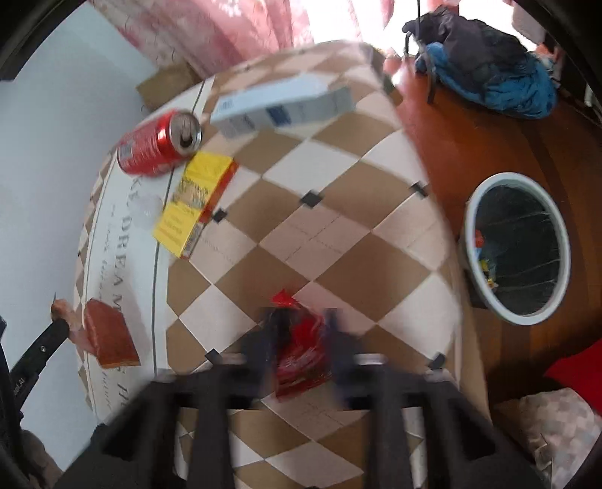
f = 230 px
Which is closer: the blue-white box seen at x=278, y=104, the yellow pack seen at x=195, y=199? the blue-white box
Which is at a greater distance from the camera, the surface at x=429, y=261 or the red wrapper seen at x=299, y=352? The surface at x=429, y=261, I'd say.
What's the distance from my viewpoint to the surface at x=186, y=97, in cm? Around 27.8 cm.
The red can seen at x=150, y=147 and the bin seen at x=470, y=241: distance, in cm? Roughly 41.5 cm.
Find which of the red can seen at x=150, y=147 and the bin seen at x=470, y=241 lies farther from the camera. The bin is the farther one.
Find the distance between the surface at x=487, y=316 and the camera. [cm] About 43.5 cm from the camera.
